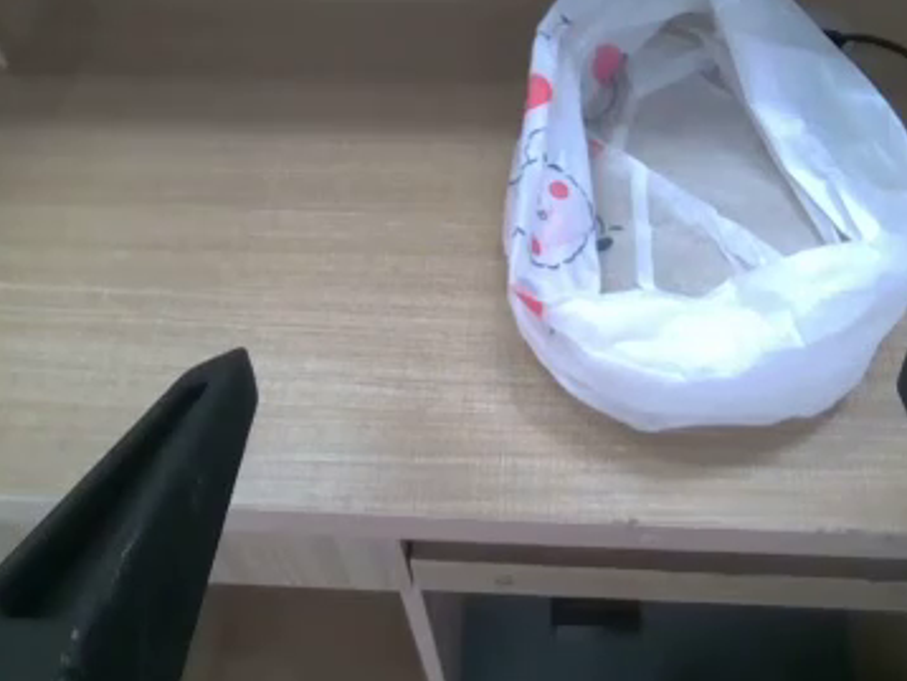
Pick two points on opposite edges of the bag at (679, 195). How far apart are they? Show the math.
Physical size ≈ 25.4 cm
Edges: (535, 41), (854, 381)
Size in the image = √((854 − 535)² + (381 − 41)²) = 466 px
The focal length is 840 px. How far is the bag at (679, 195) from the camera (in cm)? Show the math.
Depth = focal length × physical size ÷ size in the image = 840 × 25.4 ÷ 466 = 45.8 cm
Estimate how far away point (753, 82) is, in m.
0.494
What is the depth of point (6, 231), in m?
0.481
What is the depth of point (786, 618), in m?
1.073
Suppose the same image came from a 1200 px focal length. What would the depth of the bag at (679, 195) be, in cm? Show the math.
Depth = focal length × physical size ÷ size in the image = 1200 × 25.4 ÷ 466 = 65.4 cm
